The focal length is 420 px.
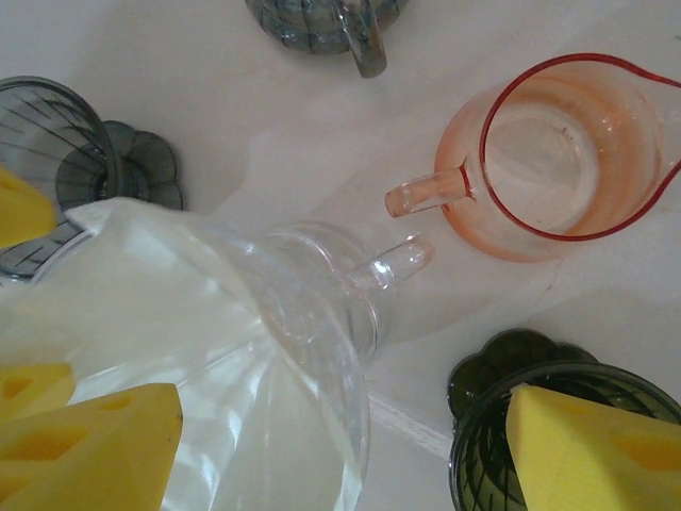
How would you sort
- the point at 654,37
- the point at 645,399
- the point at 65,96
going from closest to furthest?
the point at 645,399 < the point at 65,96 < the point at 654,37

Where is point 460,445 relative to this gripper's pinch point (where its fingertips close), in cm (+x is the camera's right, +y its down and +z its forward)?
(5.3, 5.2, 9.3)

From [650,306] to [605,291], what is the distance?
1.02 inches

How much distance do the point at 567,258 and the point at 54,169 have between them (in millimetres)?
325

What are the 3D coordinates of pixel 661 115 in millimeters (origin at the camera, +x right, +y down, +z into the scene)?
(131, -57, 169)

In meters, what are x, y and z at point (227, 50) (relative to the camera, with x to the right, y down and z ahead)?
(-0.074, -0.136, 0.276)

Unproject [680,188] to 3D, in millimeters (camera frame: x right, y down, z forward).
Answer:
(196, -38, 237)

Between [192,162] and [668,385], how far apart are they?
329 mm

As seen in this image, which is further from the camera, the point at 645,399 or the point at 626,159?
the point at 626,159

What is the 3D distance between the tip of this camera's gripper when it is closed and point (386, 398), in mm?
191

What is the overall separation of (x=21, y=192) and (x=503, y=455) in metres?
0.258

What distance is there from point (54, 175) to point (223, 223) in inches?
4.36

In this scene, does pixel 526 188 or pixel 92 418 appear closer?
pixel 92 418

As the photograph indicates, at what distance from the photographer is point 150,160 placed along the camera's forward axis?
27.9cm

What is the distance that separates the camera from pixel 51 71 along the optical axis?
0.298 metres

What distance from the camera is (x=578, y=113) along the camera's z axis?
0.790 feet

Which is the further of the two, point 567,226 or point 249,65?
point 249,65

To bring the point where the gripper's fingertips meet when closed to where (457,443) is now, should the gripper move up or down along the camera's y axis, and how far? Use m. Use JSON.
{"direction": "down", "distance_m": 0.051}

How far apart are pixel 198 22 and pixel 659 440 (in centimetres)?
31.7

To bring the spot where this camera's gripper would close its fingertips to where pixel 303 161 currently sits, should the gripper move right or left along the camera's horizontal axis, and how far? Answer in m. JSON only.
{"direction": "left", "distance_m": 0.024}

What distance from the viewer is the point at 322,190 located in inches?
10.69

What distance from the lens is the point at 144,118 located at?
11.38 inches

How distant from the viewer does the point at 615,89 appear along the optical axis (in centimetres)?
17.3

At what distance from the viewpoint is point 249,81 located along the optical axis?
27.5 cm

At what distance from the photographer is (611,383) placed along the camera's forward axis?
183mm

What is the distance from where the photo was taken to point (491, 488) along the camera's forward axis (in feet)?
0.682

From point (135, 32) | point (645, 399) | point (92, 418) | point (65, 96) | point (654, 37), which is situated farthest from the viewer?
point (135, 32)
